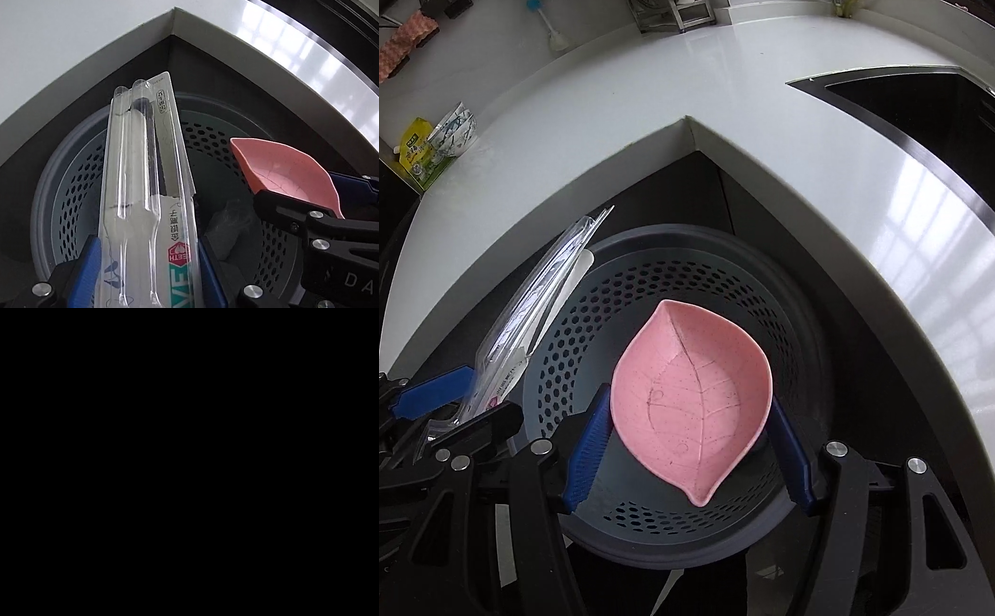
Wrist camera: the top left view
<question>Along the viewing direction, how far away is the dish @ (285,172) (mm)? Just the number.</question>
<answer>185</answer>
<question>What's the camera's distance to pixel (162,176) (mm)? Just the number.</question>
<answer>133</answer>
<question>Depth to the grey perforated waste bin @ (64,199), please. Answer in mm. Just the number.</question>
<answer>220</answer>
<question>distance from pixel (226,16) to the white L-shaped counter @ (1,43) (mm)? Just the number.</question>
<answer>224</answer>
